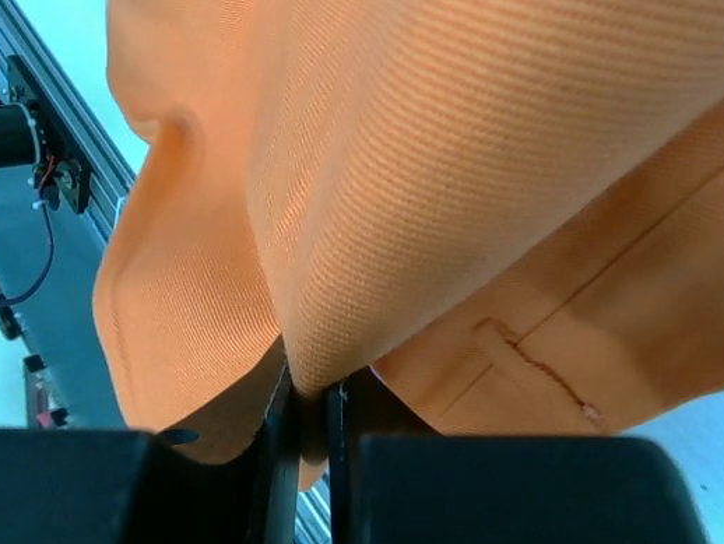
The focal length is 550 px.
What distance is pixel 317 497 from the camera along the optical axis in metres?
0.378

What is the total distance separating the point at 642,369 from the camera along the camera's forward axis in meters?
0.159

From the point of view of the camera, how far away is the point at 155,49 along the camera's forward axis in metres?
0.284

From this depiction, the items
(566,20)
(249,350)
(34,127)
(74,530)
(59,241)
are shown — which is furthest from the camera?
(59,241)

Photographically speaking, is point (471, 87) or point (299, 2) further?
point (299, 2)

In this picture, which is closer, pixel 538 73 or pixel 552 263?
pixel 538 73

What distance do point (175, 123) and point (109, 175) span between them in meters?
0.245

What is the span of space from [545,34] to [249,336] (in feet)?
0.460

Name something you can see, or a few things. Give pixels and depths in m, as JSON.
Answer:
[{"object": "orange cloth", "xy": [454, 116], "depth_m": 0.080}]

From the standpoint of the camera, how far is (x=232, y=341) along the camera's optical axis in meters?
0.187

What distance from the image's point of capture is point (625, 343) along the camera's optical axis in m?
0.159

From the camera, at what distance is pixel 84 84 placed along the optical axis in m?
0.474

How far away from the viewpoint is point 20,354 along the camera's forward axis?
985mm

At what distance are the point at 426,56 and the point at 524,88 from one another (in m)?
0.015

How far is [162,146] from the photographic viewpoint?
27.6 cm

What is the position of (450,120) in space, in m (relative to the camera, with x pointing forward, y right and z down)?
(0.080, 0.013, -0.022)

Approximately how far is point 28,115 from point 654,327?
0.608 metres

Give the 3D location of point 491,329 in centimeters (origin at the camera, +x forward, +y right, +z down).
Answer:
(18.2, 4.3, 1.9)
